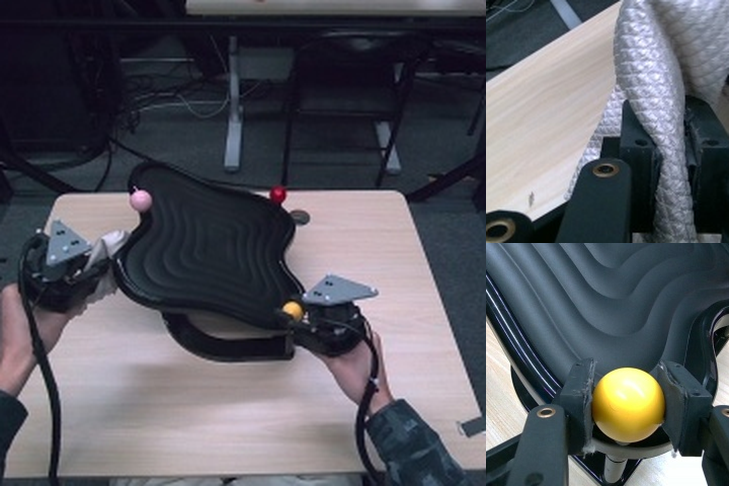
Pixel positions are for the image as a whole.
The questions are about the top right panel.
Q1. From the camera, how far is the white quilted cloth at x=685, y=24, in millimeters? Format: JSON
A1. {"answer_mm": 90}

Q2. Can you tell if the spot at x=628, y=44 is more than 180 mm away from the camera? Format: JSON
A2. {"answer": false}

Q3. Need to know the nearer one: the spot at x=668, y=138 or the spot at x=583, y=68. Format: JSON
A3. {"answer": "spot at x=668, y=138"}

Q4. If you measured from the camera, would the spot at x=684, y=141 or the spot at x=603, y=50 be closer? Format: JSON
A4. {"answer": "spot at x=684, y=141"}

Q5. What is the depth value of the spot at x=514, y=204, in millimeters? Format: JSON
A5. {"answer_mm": 351}

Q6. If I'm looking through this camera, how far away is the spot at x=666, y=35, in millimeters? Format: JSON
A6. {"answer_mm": 94}

